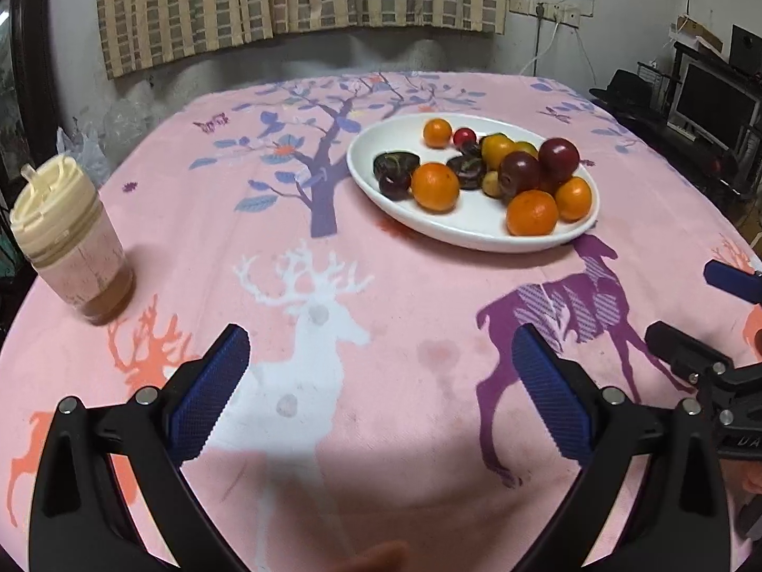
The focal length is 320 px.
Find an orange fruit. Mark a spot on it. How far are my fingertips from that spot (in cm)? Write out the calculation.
Where the fingertips would meet: pixel (379, 322), depth: about 13.1 cm
Orange fruit: pixel (435, 185), depth: about 25.6 cm
Forward = object depth - fingertip depth = 25.6 - 13.1 = 12.5 cm
Right of the fingertips: about 4.5 cm
Down from the fingertips: about -7.7 cm
Straight-line distance = sqrt(forward^2 + right^2 + down^2) = sqrt(12.5^2 + 4.5^2 + (-7.7)^2) = 15.4 cm
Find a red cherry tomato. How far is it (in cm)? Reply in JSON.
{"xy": [464, 135], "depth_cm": 35.5}
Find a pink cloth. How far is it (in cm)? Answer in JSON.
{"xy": [350, 439], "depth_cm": 14.4}
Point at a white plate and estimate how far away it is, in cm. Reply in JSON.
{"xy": [484, 220], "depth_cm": 26.8}
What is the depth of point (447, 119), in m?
0.392
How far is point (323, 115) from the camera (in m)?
0.455
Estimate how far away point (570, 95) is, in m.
0.590
